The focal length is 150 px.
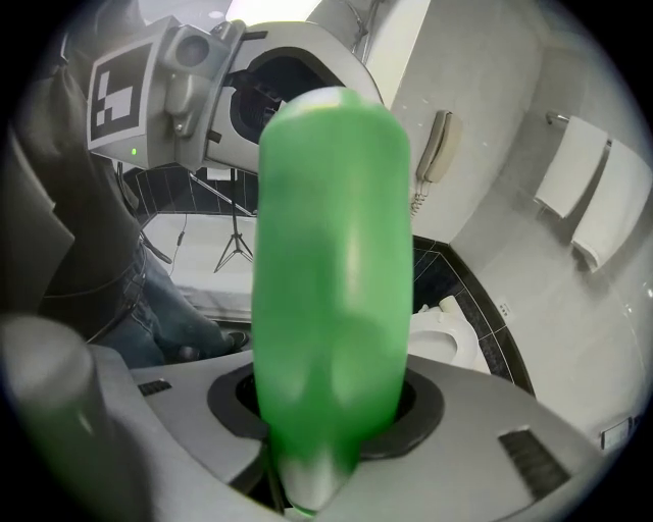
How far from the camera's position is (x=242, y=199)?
3.453 feet

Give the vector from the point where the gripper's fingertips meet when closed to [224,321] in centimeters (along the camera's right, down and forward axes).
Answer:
(-73.2, 36.2, 83.6)

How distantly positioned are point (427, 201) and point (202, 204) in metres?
1.502

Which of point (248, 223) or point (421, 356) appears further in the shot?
point (248, 223)

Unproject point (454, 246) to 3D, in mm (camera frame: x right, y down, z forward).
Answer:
(630, -88, 636)

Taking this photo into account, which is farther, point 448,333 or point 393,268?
point 448,333

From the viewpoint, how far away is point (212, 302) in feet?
2.592

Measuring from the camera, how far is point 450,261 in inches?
25.81

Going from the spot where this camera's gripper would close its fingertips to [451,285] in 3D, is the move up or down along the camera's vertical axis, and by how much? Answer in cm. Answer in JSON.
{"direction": "down", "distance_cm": 5.7}

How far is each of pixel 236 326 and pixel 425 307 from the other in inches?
47.18

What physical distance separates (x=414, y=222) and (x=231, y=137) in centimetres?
64.1

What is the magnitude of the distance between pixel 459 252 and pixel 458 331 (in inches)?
15.88

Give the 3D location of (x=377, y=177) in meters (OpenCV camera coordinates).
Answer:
(0.018, -0.032, 0.052)

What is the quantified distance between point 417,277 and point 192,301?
141.2 centimetres

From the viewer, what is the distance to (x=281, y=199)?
0.056m

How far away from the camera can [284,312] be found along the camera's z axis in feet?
0.171

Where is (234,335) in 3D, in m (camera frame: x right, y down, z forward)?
(-0.610, 0.469, 0.853)

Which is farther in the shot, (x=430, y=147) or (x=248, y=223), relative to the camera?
(x=248, y=223)

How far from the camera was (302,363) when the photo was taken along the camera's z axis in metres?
0.049

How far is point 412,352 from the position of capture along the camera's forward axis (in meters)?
0.561

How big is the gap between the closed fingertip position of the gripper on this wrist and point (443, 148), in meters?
0.517

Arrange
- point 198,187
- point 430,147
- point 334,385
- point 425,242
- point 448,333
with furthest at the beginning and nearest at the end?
1. point 198,187
2. point 425,242
3. point 448,333
4. point 430,147
5. point 334,385

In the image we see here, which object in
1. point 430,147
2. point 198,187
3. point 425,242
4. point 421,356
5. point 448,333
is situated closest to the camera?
point 430,147

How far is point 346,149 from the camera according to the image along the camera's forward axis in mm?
48

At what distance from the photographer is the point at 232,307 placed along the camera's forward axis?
0.848 meters

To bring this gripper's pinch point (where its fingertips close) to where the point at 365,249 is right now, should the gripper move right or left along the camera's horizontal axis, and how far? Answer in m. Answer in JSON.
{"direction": "right", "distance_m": 0.020}

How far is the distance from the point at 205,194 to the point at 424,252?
154.0 centimetres
